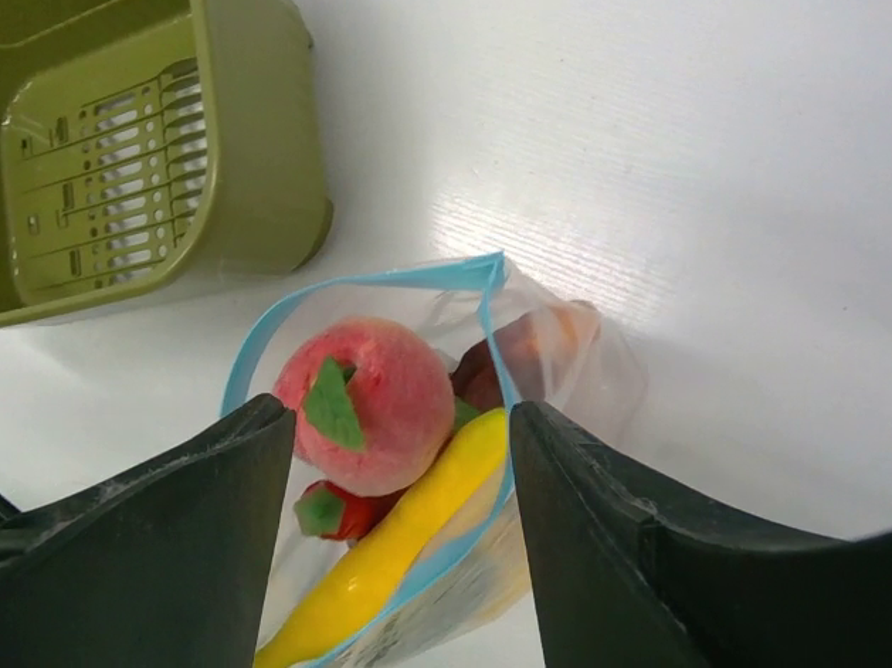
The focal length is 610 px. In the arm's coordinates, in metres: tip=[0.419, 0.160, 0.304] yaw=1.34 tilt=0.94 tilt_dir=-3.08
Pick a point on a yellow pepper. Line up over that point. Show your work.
Yellow pepper: pixel (349, 596)
Where the gripper would land: (558, 358)
Offset right in the picture ≈ -0.047 m
Offset up in the picture ≈ -0.083 m
Picture right, in the arm's axes = (cos(yaw), sin(yaw)) = (cos(1.34), sin(1.34)) = (0.229, 0.973)
Picture up, in the arm's axes = (-sin(yaw), cos(yaw)) = (-0.973, 0.229)
Move = offset right × picture right + offset up × picture up = -0.047 × (0.229, 0.973) + (-0.083) × (-0.973, 0.229) = (0.070, -0.065) m
Goal = tip + move = (0.419, 0.160) + (0.070, -0.065) = (0.489, 0.095) m
Length of the move = √(0.070² + (-0.065)²) = 0.096 m
Already lined up (within 0.02 m)? 0.096 ≥ 0.02, so no
